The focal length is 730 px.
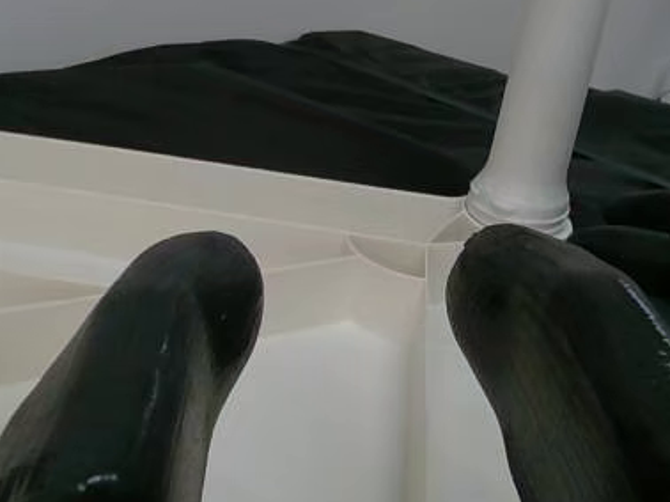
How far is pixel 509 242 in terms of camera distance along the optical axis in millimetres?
93

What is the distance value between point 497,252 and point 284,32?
0.671 m

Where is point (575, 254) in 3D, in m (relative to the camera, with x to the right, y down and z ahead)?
(0.028, 0.000, 0.085)

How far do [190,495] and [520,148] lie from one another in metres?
0.319

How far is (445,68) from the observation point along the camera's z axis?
2.327 ft

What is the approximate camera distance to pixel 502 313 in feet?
0.280

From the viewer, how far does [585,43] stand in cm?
35.2

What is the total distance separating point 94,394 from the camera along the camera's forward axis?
0.200 ft

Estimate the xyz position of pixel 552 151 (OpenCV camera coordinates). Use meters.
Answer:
(0.106, -0.049, 0.358)

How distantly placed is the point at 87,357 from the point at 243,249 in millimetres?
35

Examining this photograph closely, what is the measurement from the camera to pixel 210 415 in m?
0.077

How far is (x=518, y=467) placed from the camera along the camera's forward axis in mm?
81

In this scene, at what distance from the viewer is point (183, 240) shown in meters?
0.093

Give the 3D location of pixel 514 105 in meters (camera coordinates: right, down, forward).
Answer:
(0.088, -0.072, 0.359)

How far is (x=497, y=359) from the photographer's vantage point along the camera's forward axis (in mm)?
87
